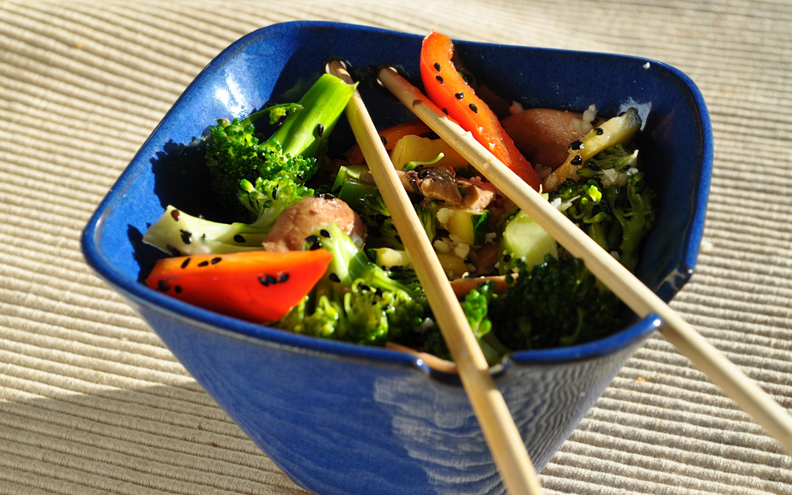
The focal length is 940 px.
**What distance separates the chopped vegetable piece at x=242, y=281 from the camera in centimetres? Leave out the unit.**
22.5

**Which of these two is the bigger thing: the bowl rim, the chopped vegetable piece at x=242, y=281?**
bowl rim

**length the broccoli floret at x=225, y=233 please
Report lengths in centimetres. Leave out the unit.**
4.8

